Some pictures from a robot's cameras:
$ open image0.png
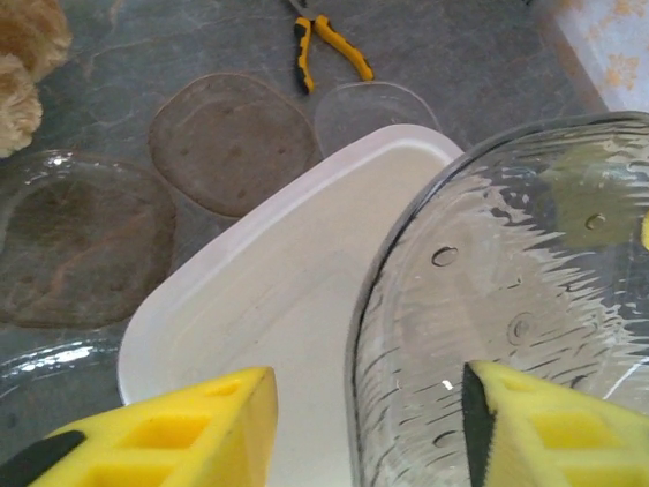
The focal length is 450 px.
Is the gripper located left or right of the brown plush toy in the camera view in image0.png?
right

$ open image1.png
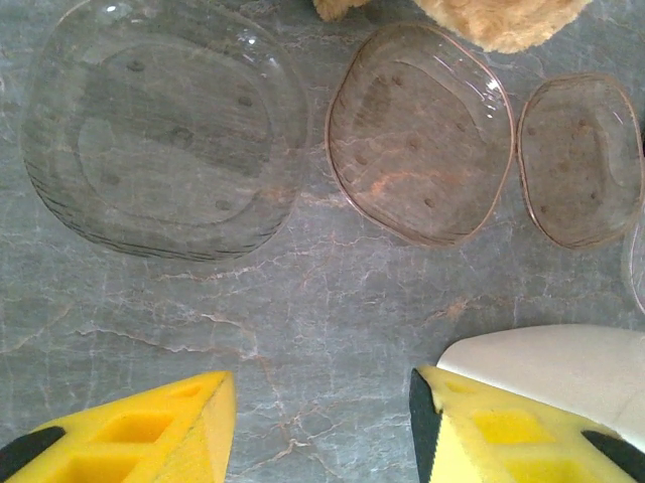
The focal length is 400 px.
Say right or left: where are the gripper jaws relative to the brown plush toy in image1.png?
left

